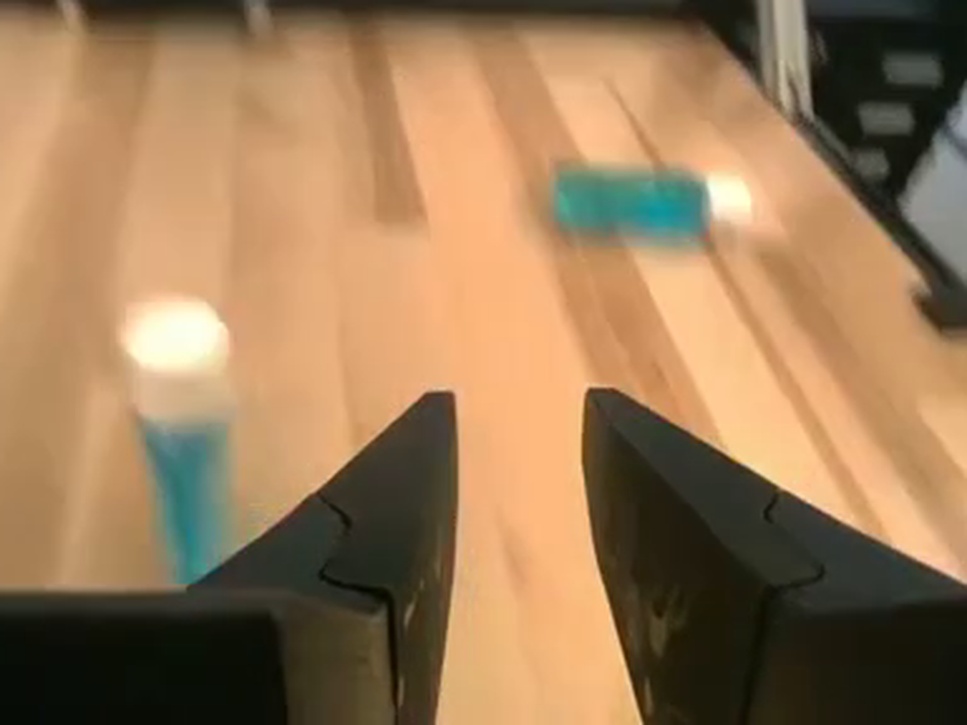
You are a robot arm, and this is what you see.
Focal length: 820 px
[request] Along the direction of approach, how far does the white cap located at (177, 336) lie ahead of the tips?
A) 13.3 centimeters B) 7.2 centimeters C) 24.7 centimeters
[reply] B
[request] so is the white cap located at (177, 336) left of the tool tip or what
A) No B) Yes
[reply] B
